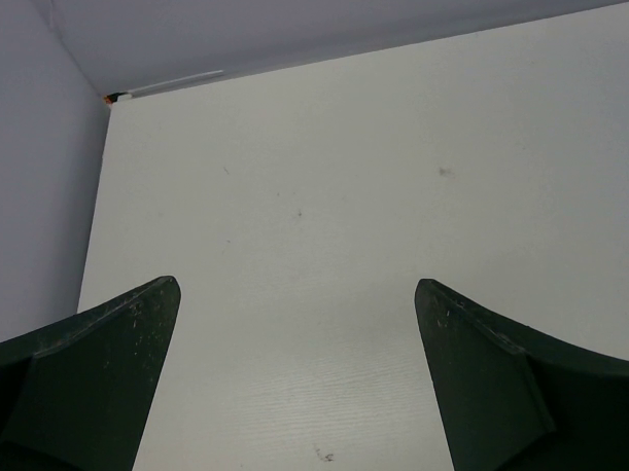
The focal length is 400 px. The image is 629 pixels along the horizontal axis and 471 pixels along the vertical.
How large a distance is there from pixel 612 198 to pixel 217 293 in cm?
46.8

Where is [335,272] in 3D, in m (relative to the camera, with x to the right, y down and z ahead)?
(0.024, 0.042, 0.463)

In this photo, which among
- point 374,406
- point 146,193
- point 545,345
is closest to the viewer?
point 545,345

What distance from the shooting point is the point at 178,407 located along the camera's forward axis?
414mm

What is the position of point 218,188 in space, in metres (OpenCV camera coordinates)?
(-0.130, -0.063, 0.546)

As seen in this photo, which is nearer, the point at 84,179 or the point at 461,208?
the point at 461,208

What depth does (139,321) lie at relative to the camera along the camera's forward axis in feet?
0.379

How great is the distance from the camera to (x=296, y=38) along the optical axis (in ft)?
2.151

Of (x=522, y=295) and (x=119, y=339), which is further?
(x=522, y=295)

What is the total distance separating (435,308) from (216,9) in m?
0.621

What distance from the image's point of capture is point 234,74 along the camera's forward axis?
2.243 feet

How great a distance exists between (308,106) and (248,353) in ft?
1.197

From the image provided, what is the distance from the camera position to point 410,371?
0.399m

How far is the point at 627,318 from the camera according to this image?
1.295ft

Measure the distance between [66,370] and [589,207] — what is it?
52.8 centimetres

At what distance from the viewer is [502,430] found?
0.082 m

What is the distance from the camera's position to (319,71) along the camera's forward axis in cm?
63.2

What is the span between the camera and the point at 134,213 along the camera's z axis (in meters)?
0.547

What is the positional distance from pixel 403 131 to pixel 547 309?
0.933ft

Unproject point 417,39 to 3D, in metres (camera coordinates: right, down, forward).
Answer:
(0.170, -0.324, 0.663)

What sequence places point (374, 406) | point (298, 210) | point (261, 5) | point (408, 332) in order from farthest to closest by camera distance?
1. point (261, 5)
2. point (298, 210)
3. point (408, 332)
4. point (374, 406)

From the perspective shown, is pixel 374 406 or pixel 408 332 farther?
pixel 408 332

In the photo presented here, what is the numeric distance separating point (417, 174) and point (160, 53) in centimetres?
45.8
